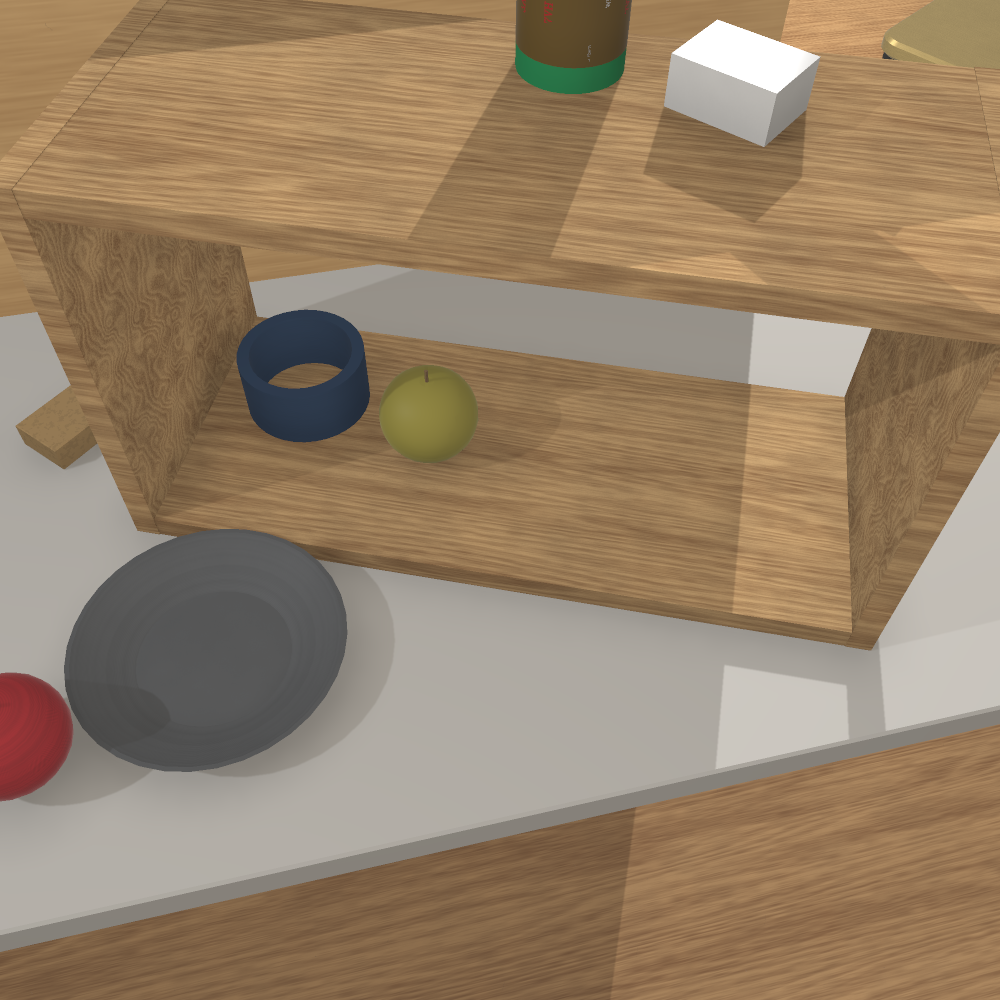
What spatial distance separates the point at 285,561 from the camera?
0.688 metres

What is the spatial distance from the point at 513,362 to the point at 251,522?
0.809ft

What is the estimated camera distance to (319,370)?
2.639 feet

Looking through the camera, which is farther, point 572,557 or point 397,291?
point 397,291

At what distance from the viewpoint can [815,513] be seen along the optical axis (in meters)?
0.719

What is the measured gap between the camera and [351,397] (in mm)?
747

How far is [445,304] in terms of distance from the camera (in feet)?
2.889

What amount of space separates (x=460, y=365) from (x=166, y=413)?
0.760ft

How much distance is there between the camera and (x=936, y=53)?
5.495ft

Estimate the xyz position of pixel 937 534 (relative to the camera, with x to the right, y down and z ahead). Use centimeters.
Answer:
(24.6, 1.9, 56.8)

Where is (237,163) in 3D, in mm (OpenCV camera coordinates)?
(-134, -172, 515)

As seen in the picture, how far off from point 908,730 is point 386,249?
437 millimetres

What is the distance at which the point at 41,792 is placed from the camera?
60.5cm

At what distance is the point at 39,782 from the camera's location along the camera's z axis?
1.899 feet

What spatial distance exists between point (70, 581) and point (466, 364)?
13.22 inches

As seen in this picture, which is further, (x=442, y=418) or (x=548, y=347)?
(x=548, y=347)

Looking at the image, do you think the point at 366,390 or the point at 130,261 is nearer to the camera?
the point at 130,261

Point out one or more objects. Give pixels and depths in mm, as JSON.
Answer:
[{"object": "block", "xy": [740, 82], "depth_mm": 513}]
